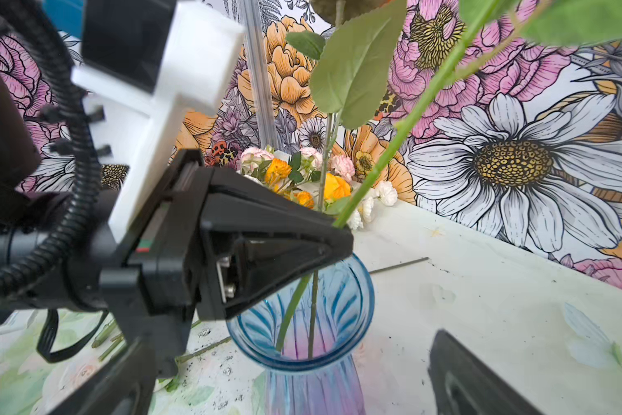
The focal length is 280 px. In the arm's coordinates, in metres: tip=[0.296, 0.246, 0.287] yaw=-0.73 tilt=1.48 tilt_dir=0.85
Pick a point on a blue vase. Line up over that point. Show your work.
Blue vase: pixel (351, 299)
Where the gripper would land: below the picture
Offset right in the picture ≈ 0.035 m
Offset up in the picture ≈ 0.075 m
Picture right, in the arm's axes = (cos(yaw), sin(yaw)) = (cos(-0.73), sin(-0.73)) = (0.745, -0.667)
Picture up, in the arm's axes = (-sin(yaw), cos(yaw)) = (0.667, 0.745)
Move = offset right × picture right + offset up × picture up = 0.035 × (0.745, -0.667) + 0.075 × (0.667, 0.745) = (0.076, 0.033) m
Target = tip + move = (0.296, 0.246) + (0.076, 0.033) = (0.372, 0.279) m
Length of the move = √(0.076² + 0.033²) = 0.083 m
Already lined up (within 0.02 m)? 0.083 ≥ 0.02, so no
